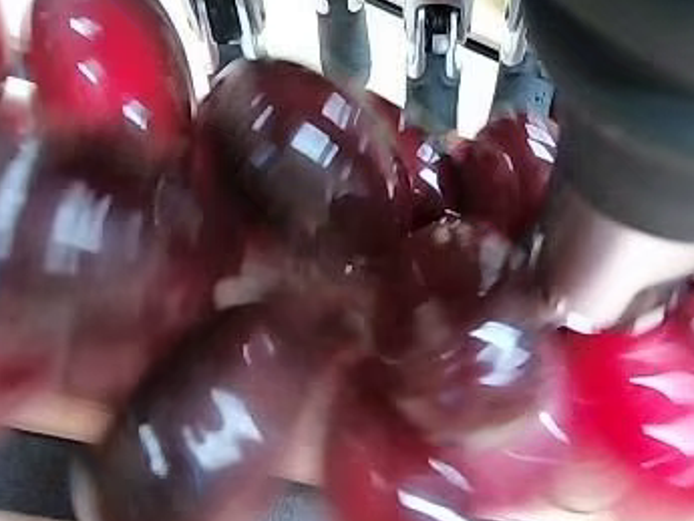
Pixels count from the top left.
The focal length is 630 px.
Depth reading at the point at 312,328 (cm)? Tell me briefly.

10.6 cm or so.

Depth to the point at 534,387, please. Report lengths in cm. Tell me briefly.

9.5 cm or so.

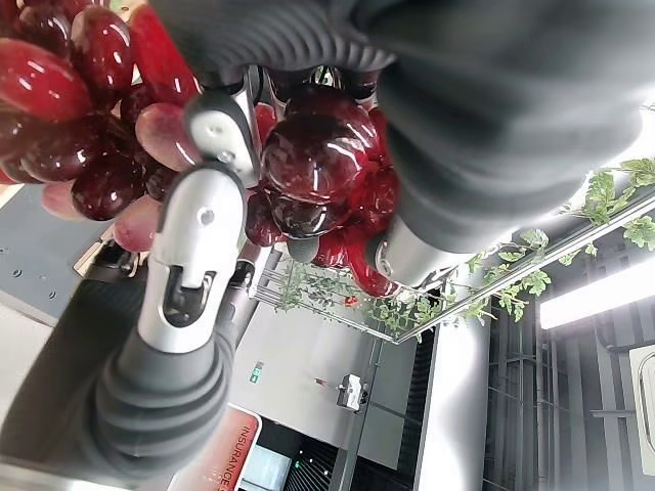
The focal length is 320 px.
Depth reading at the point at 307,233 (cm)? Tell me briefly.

12.9 cm or so.

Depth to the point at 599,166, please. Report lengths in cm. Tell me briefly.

6.1 cm or so.

